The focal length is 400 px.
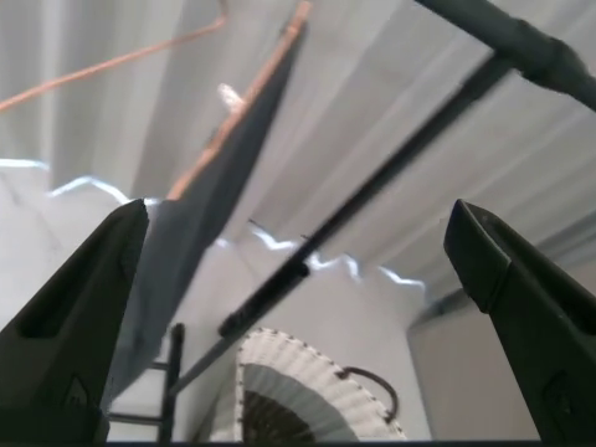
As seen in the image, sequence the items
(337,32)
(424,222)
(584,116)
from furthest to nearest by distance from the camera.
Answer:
(424,222) > (584,116) > (337,32)

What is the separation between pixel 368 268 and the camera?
1.727 metres

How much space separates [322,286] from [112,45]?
1.082 meters

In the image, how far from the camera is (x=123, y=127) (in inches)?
42.39

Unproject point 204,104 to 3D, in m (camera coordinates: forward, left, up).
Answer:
(1.020, 0.244, 0.309)

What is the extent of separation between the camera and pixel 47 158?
1.152 metres

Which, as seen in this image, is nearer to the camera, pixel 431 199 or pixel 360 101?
pixel 360 101

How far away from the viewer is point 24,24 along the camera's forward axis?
0.848 meters

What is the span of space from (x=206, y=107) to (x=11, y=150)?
0.648 meters

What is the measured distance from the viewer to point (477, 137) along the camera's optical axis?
46.01 inches

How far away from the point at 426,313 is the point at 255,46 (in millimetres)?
1366

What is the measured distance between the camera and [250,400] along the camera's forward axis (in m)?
1.014

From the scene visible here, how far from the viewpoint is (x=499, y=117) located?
1115 millimetres

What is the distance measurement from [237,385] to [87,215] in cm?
81.9

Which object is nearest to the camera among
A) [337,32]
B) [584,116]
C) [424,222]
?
[337,32]

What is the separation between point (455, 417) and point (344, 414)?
70.8 cm

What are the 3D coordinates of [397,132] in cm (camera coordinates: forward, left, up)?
(115.3, -27.9, 25.9)

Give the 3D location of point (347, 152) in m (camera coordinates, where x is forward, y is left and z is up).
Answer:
(1.213, -0.143, 0.215)

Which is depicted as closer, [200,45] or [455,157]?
[200,45]

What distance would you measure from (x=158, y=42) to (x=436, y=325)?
139.3 cm

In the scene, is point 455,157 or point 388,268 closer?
point 455,157

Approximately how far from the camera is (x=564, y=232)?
145.3cm

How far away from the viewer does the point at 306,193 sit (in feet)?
4.465
